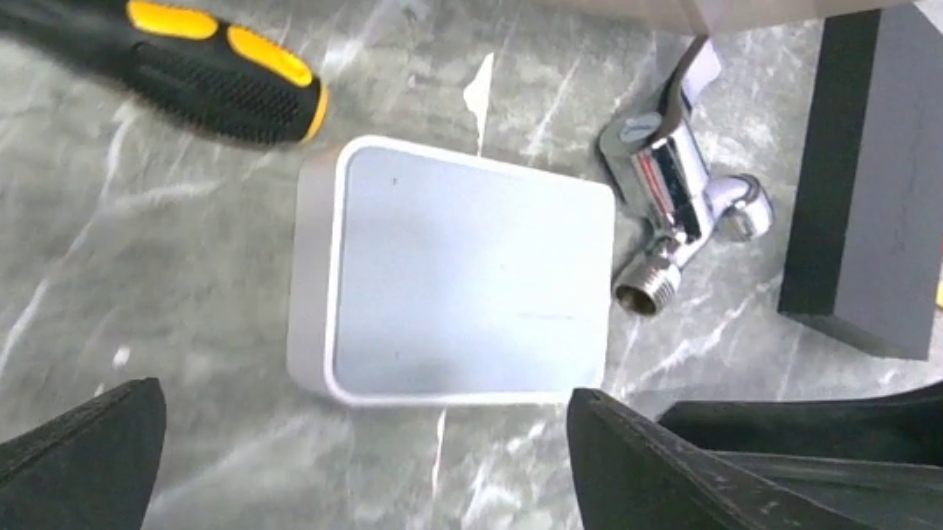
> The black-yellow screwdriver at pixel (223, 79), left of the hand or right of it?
Left.
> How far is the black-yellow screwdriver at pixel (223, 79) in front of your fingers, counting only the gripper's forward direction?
2.6 inches.
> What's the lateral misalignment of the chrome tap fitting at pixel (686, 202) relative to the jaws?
Right by 4.2 inches.
